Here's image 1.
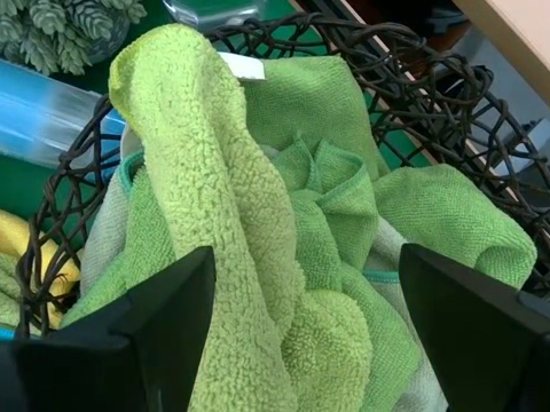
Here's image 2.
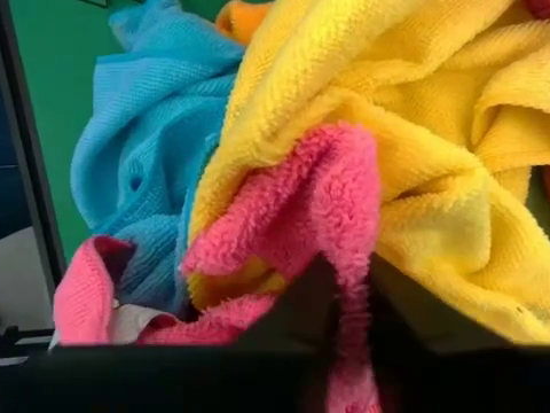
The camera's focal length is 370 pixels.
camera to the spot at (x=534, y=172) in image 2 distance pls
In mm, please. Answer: 152 mm.
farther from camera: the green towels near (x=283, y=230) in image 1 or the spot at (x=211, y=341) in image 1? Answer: The green towels near (x=283, y=230) in image 1.
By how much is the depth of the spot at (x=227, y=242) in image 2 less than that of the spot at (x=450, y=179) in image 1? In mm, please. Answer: 136 mm.
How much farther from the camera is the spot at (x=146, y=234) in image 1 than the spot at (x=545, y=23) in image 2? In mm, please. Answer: 48 mm.
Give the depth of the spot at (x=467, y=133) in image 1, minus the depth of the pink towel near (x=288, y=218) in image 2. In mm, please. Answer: 142 mm.
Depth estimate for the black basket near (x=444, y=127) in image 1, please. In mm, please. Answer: 272 mm.
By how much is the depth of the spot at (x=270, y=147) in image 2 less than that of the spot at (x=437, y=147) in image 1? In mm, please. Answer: 173 mm.
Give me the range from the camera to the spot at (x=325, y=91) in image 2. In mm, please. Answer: 116 mm.
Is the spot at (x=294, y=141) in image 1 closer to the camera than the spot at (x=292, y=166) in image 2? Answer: No.
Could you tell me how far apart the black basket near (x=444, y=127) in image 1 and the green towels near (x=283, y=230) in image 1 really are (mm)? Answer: 188 mm.
